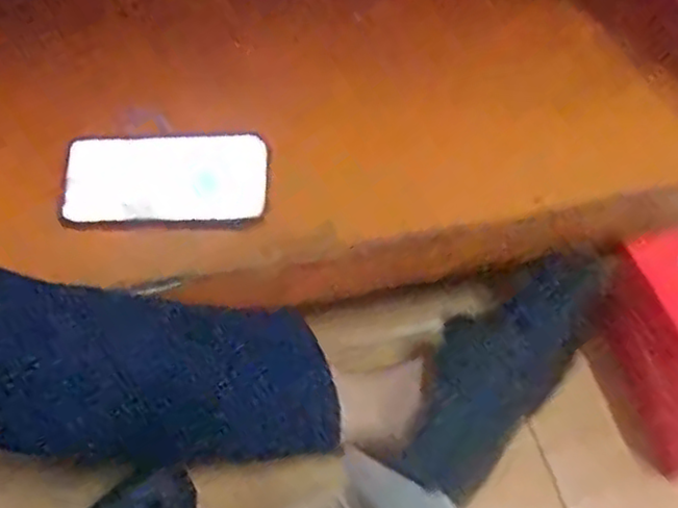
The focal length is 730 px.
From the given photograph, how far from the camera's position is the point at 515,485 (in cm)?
58.8

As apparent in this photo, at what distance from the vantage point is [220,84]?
62.0 cm

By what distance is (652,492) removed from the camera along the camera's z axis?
1.939 feet

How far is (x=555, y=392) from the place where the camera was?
0.611 metres

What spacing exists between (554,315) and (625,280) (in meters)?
0.063

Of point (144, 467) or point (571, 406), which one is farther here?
point (571, 406)

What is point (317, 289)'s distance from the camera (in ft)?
1.994

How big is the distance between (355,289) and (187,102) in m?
0.216

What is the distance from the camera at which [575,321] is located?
1.999 feet

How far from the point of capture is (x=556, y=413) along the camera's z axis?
60.3 cm

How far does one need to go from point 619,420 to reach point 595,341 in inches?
2.64

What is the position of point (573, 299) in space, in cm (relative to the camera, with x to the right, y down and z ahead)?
(19.6, 3.8, 60.7)

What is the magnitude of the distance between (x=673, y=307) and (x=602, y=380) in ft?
0.271

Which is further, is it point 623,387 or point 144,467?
point 623,387

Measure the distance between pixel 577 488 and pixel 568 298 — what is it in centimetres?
15.4

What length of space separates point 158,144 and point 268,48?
0.394 ft

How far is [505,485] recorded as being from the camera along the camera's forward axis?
59.0 centimetres

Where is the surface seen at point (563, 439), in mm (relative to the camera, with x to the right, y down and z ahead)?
(185, 153, 598)

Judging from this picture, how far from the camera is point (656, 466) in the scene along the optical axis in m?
0.592

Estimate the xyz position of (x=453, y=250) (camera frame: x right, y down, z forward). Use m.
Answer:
(0.095, -0.003, 0.606)
